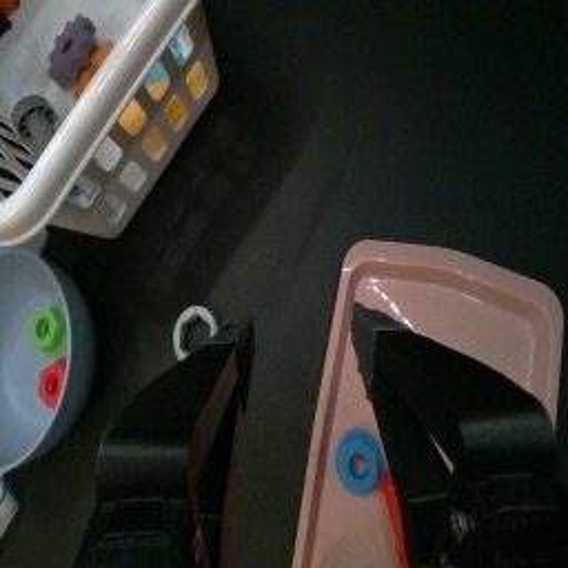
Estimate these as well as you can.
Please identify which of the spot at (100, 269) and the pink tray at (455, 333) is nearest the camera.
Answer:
The pink tray at (455, 333).
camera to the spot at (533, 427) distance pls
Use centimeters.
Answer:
About 7.1 centimeters.
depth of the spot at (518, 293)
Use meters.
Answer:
About 0.221 meters.
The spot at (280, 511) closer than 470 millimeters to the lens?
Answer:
Yes.
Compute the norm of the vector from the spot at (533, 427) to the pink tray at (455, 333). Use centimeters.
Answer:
About 17.1 centimeters.
